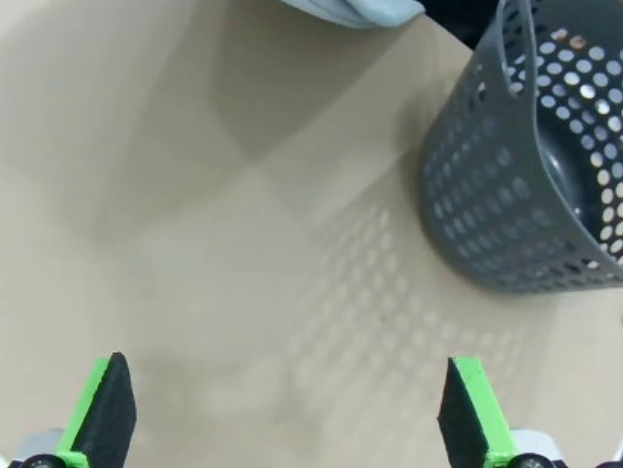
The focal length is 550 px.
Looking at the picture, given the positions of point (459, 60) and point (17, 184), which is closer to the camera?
point (17, 184)

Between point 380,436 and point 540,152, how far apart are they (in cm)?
27.1

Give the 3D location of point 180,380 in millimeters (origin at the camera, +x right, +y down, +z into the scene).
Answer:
(-102, 115, 413)

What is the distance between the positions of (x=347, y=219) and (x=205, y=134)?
144mm

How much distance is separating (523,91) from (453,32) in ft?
1.229

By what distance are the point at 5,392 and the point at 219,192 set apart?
9.63 inches

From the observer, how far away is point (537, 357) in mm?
487

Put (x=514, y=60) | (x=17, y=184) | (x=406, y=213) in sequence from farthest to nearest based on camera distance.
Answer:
(x=406, y=213) → (x=17, y=184) → (x=514, y=60)

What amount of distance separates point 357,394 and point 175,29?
1.218 ft

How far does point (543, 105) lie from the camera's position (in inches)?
20.01

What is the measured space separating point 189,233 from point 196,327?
7.7 cm

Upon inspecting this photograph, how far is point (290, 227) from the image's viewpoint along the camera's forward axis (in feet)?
1.526

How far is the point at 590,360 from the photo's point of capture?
50.0 centimetres

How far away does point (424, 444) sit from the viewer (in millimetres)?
443

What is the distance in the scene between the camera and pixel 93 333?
1.332 ft

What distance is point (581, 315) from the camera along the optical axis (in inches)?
20.11

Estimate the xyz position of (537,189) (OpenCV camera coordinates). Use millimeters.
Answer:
(132, -25, 304)

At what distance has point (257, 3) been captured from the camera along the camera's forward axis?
51.8 cm

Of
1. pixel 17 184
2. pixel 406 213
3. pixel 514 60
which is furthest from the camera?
pixel 406 213

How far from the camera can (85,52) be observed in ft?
1.521

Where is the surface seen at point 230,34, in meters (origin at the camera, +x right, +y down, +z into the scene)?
(-0.077, -0.192, 0.502)

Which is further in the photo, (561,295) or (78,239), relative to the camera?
(561,295)

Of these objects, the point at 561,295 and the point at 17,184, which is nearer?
the point at 17,184
